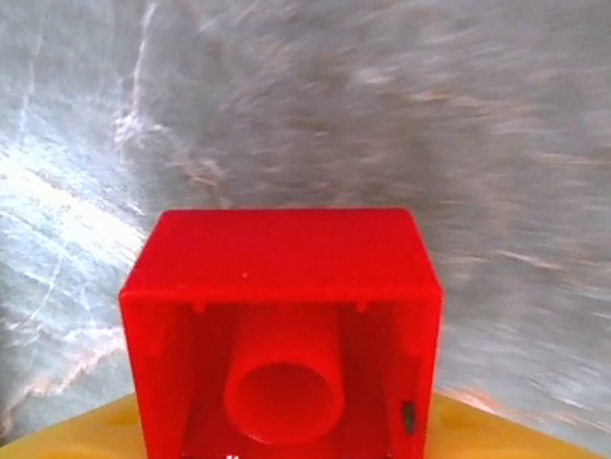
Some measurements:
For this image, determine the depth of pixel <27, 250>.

about 104 millimetres

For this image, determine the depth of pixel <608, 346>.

about 114 millimetres

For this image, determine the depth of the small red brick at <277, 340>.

about 63 millimetres

